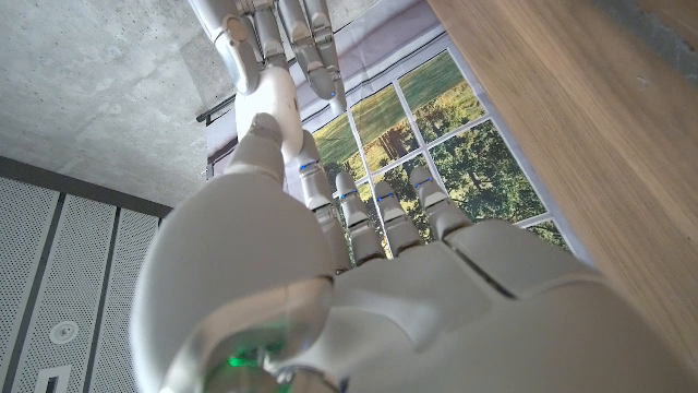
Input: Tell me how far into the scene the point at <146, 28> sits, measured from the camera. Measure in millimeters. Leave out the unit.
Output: 688
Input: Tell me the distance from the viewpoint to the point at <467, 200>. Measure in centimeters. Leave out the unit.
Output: 44.7
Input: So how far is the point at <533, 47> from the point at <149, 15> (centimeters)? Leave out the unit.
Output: 89.6
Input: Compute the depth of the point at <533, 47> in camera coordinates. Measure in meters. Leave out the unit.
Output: 0.298
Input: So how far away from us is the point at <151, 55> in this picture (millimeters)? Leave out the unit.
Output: 743
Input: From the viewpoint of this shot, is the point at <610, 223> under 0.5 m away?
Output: yes
